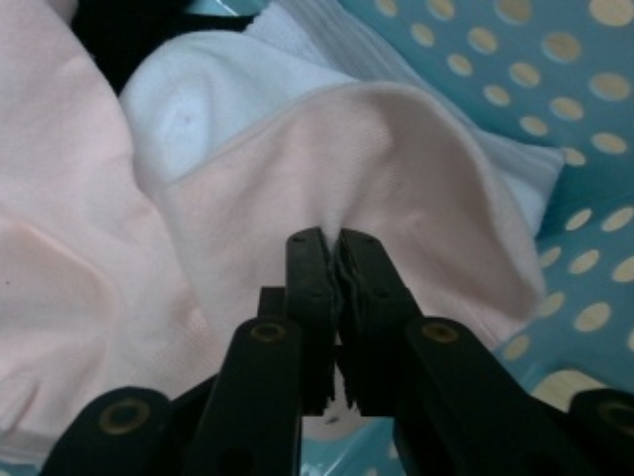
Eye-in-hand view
Between point (80, 121) and point (171, 185), how far is it? Measure in cm. Format: JSON -> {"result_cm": 3.4}
I'm trying to figure out how much farther back point (413, 82) is than point (121, 252). Any idea? Measure in cm. Format: JSON -> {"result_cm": 2.2}
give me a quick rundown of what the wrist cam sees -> The black gripper is over a blue-green plastic basket with its jaws close together on a pale pink cloth. There's more pale pink fabric on the left, and white and black fabric behind.
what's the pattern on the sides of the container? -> rows of oval holes
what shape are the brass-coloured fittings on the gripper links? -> round, like rings
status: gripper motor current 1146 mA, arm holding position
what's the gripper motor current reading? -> 1146 mA
I'm wondering how far the white cloth seen at (201, 106) is from point (383, 298). Measure in cm. Format: JSON -> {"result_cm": 8.2}
